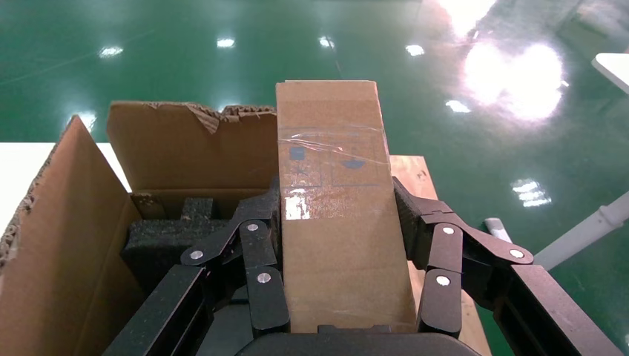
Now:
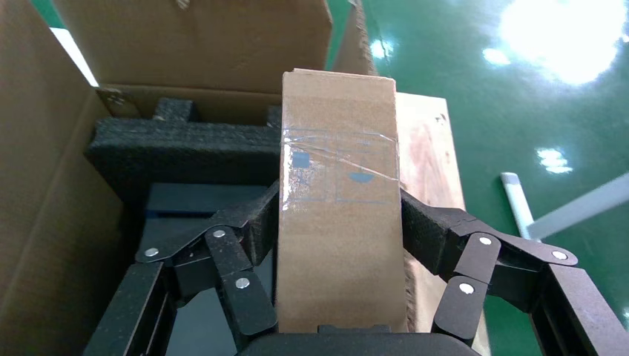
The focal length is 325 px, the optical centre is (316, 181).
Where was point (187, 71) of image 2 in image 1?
[209, 175]
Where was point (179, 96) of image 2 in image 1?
[202, 195]
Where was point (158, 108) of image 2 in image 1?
[184, 208]
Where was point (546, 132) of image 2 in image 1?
[517, 176]
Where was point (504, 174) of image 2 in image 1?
[488, 220]
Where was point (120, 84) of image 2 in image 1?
[151, 189]
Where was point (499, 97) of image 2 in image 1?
[470, 149]
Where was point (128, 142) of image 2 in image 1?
[161, 242]
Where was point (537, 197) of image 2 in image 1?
[522, 239]
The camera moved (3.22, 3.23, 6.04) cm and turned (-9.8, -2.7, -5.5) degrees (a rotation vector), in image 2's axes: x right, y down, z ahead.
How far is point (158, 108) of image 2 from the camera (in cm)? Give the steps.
Same point in image 1: (184, 208)
Lens distortion: small
Without the rotation = (184, 208) rotated by (9.8, 2.7, 5.5) degrees = (202, 140)
Shift in x = 202 - 158 = 44 px
Pixels from centre = 202 - 316 = -114 px
Depth = (focal length × move right - pixels from centre × move ahead) / shift = (325 × 3.22 - (-114) × 6.04) / 44 = (1046.5 - (-688.56)) / 44 = 1735.06 / 44 = 39.4 cm
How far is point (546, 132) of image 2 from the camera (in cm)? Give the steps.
Same point in image 1: (517, 176)
Lens distortion: small
Without the rotation = (517, 176) rotated by (9.8, 2.7, 5.5) degrees = (544, 140)
Shift in y = 140 - 132 = 8 px, too small to triangulate
Depth by eye ≈ 151.9 cm
